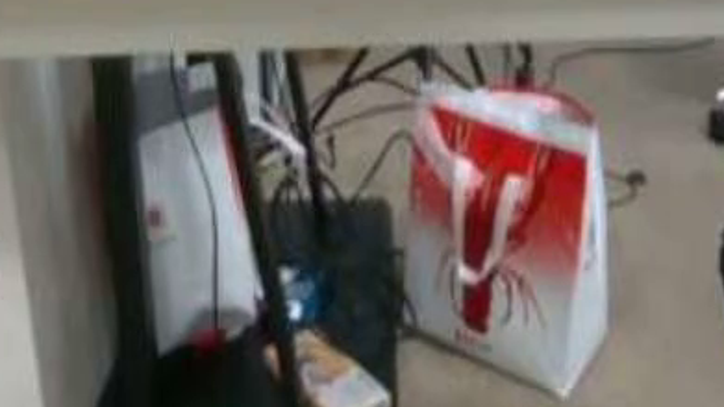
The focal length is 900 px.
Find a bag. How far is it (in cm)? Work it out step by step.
Position in the image: (508, 267)
Endpoints: (408, 239), (604, 245)
Size in the image = √((604 − 408)² + (245 − 239)²) = 196 px
True size ≈ 30.7 cm
Distance = focal length × true size / size in the image = 900 × 30.7 / 196 = 141.0 cm
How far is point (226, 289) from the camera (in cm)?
131.5
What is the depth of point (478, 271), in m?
1.423
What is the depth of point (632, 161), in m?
1.918
